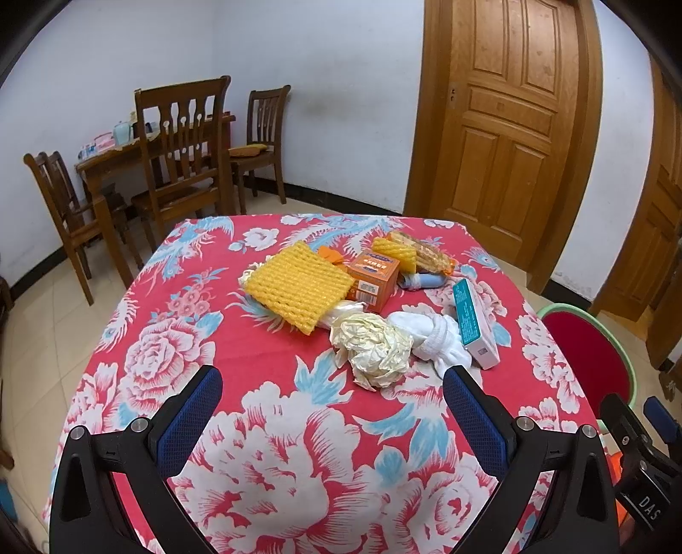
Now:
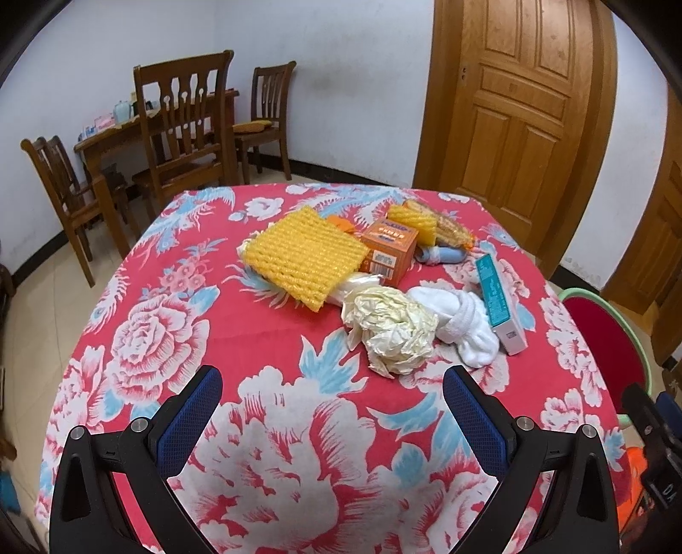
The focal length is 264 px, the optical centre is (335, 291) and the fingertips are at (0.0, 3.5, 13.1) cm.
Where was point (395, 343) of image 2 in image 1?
[373, 360]
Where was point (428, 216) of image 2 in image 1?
[409, 247]
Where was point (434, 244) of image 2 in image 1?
[415, 272]
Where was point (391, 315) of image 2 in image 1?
[371, 337]
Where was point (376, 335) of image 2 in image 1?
[358, 354]
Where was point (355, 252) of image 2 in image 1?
[342, 282]
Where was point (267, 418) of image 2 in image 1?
[267, 425]
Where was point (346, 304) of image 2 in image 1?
[334, 328]
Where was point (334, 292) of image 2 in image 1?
[323, 318]
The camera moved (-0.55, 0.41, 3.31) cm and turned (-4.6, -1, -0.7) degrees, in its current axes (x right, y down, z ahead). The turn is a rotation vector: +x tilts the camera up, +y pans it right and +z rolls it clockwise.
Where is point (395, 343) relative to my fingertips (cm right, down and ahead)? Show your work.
Match in image 1: (373, 360)
Lens distortion: small
Without the rotation = (373, 360) rotated by (4.6, 1, 0.7) degrees = (376, 338)
Shift in x = 376 - 395 = -19 px
Pixels from centre = 376 - 335 = 41 px
Depth = (focal length × move right - pixels from centre × move ahead) / shift = (264 × (-0.55) - 41 × 3.31) / (-19) = (-145.2 - 135.71) / (-19) = -280.91 / (-19) = 14.8 cm
Right of the camera ≈ 3.5 cm
Down from the camera ≈ 3.0 cm
Offset = (right, down, depth) - fingertips = (3.5, 3.0, 14.8) - (0.0, 3.5, 13.1) = (3.5, -0.5, 1.7) cm
Would the fingertips close on that exact spot? no
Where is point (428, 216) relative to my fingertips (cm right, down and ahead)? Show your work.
Match in image 1: (409, 247)
Lens distortion: too large to triangulate
Estimated depth ≈ 24.4 cm
Right of the camera ≈ 9.3 cm
Down from the camera ≈ -7.5 cm
Offset = (right, down, depth) - fingertips = (9.3, -7.5, 24.4) - (0.0, 3.5, 13.1) = (9.3, -11.0, 11.3) cm
Would the fingertips close on that exact spot? no
